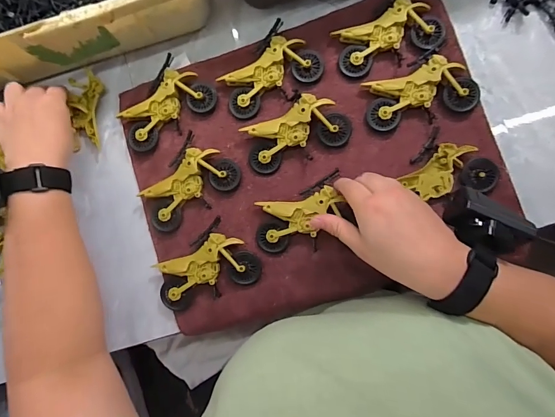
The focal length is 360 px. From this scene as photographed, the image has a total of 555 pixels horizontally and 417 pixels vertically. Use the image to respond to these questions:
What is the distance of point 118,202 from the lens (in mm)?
444

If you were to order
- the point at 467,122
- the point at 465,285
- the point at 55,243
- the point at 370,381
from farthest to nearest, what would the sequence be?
the point at 467,122, the point at 55,243, the point at 465,285, the point at 370,381

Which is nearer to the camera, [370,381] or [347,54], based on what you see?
[370,381]

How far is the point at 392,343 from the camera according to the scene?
0.296 m

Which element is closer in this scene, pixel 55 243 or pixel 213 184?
pixel 55 243

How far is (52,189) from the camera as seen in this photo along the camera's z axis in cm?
34.7

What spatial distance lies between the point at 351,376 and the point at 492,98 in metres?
0.342

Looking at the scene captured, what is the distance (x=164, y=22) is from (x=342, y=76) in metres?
0.217

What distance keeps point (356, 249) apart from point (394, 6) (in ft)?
0.918

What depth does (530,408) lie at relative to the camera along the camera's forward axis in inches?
9.24

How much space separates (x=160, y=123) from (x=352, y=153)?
9.04 inches

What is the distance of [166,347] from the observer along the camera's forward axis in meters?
0.575

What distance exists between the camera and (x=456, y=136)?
41.1cm

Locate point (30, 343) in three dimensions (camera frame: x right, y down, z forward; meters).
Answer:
(-0.214, 0.117, 0.303)

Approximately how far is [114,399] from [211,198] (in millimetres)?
226

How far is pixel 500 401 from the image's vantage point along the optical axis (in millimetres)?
241

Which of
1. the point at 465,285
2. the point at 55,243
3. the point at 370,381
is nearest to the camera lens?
the point at 370,381

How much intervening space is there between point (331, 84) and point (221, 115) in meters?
0.134

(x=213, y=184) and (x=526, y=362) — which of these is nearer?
(x=526, y=362)

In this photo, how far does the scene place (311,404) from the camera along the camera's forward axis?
0.272 metres

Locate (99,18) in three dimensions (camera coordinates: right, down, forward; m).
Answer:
(-0.183, -0.195, 0.370)

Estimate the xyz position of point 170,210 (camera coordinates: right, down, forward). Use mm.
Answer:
(-125, 3, 416)

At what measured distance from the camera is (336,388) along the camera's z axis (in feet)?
0.914
